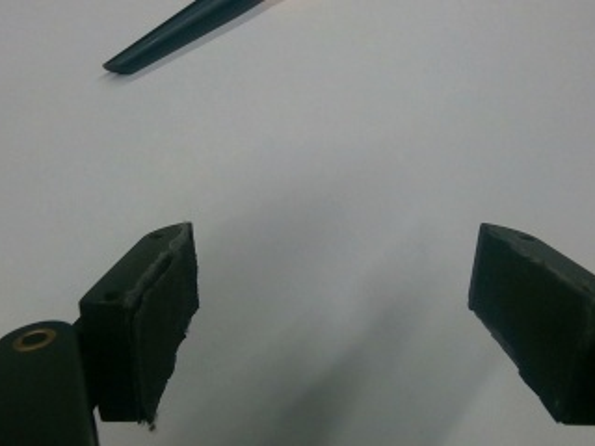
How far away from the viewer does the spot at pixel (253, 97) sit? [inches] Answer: About 7.8 in.
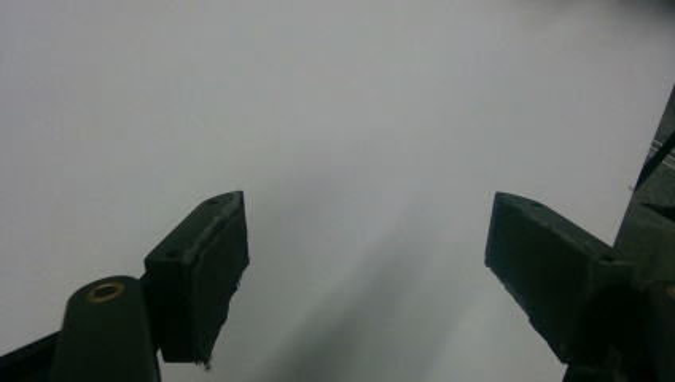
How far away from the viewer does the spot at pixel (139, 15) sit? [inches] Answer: About 9.5 in.
